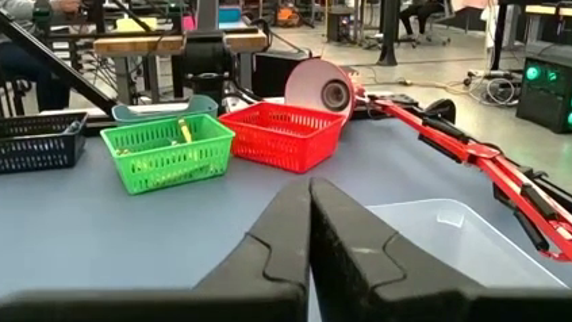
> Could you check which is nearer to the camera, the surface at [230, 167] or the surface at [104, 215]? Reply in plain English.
Pretty sure it's the surface at [104, 215].
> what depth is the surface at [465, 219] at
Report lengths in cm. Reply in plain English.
The depth is 35.5 cm.
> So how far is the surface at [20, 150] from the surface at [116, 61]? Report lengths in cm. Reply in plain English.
approx 160.7 cm
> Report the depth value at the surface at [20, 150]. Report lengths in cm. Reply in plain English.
It's about 56.8 cm away.
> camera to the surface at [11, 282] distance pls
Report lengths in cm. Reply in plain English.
Looks like 37.4 cm.
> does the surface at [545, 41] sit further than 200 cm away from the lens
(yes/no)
yes
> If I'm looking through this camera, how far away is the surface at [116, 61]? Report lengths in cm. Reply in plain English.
The surface at [116, 61] sits about 203.9 cm away.
